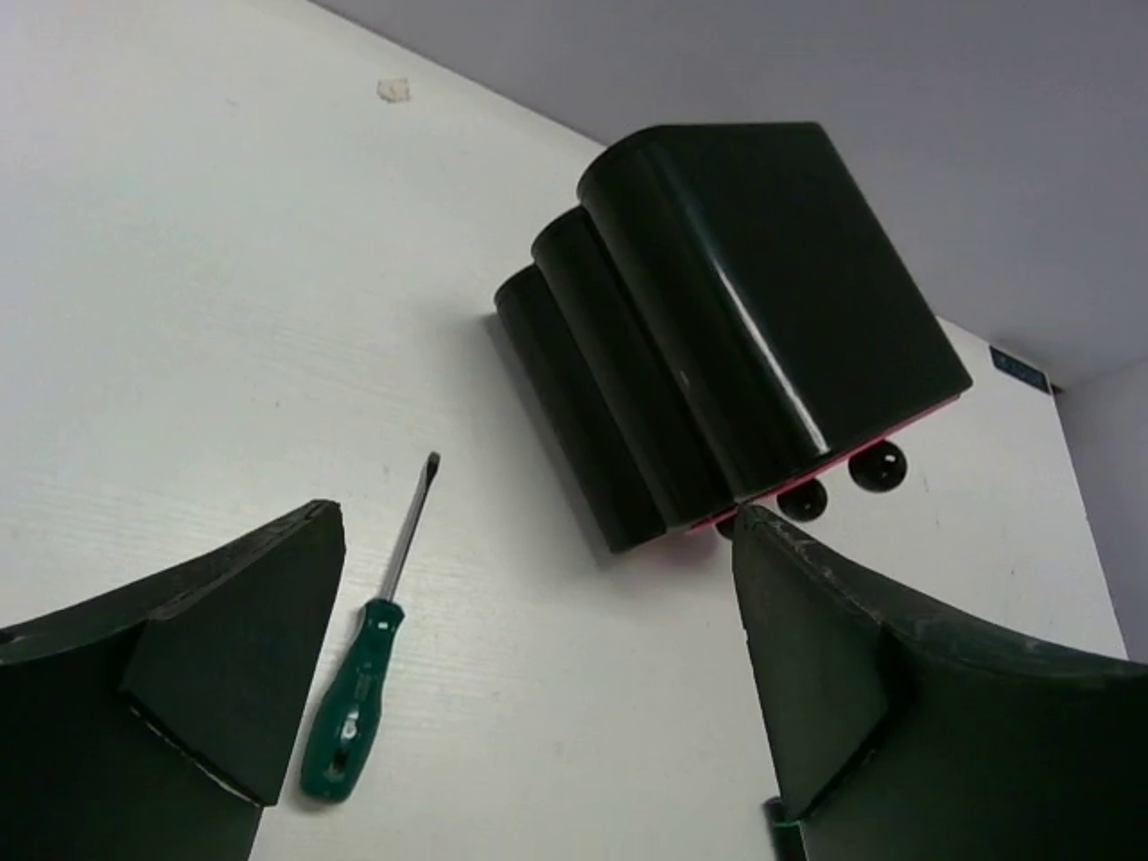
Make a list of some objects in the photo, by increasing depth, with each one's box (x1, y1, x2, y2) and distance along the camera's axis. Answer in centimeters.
1. green screwdriver: [301, 452, 439, 802]; 33.5 cm
2. black stepped box: [495, 124, 972, 552]; 34.5 cm

